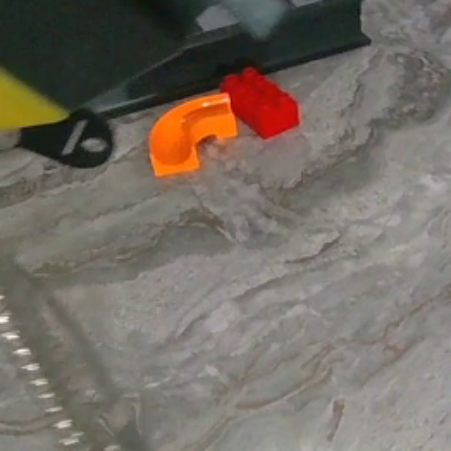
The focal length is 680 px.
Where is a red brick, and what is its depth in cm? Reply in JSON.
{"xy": [262, 98], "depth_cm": 49.6}
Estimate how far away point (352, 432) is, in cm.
32.4
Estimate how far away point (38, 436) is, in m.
0.340
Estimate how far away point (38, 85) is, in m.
0.158
